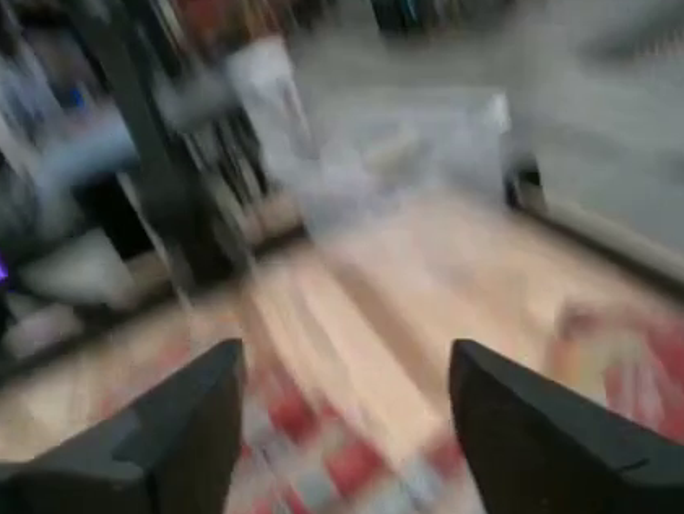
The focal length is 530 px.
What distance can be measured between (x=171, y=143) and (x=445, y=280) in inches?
15.18

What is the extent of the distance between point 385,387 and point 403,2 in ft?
14.965

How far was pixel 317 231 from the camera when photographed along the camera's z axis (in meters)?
0.776

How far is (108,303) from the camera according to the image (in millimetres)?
761

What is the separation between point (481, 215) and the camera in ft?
2.279

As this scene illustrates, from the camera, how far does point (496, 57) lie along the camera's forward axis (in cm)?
367.2

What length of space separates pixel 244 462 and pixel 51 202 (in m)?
0.798

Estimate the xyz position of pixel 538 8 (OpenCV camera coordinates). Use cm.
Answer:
(143.9, -182.7, 408.4)

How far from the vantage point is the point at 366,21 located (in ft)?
15.550

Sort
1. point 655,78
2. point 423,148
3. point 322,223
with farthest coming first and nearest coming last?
point 655,78, point 322,223, point 423,148

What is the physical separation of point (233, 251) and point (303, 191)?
0.501 feet

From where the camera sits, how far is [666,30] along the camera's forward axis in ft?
10.660

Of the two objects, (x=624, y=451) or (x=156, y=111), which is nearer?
(x=624, y=451)

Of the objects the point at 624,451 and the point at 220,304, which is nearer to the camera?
the point at 624,451

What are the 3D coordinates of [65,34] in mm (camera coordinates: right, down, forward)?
(-236, -189, 436)

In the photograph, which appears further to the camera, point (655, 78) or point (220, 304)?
point (655, 78)

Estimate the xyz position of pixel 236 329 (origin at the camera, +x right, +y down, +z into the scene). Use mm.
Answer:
(-131, 89, 645)

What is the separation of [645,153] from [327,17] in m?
3.140

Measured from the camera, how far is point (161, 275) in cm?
78.9

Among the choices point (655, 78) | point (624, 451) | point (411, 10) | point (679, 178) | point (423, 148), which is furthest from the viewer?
point (411, 10)

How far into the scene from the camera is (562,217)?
619mm

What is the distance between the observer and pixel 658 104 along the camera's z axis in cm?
276.6

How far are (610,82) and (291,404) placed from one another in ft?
10.760
